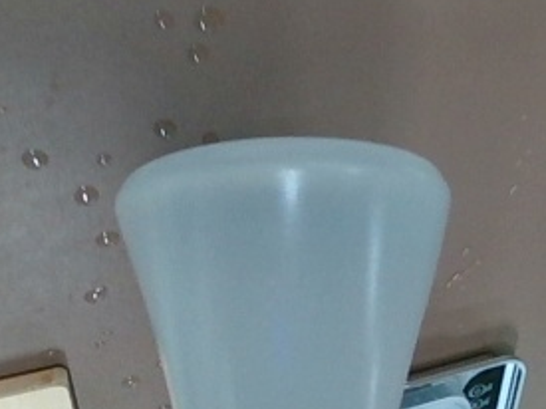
Which lies at the greater depth: the point at (106, 272) or the point at (137, 76)?
A: the point at (137, 76)
B: the point at (106, 272)
=> B
How far from the camera would you say the point at (288, 173) is?
A: 13 centimeters
B: 24 centimeters
=> A
Camera distance of the point at (284, 78)?
A: 19 centimeters
B: 38 centimeters
=> B
camera to the point at (519, 30) distance pls
A: 119 centimeters
B: 69 centimeters
C: 40 centimeters
=> C
does the point at (183, 209) exceed 30 centimeters in distance from the camera
A: Yes
B: No
=> B
Range to the point at (415, 398)?
A: 73 centimeters
B: 51 centimeters
=> B
How far is it from the point at (288, 173) over to the point at (519, 30)?
A: 31 centimeters
B: 7 centimeters
C: 14 centimeters
=> A
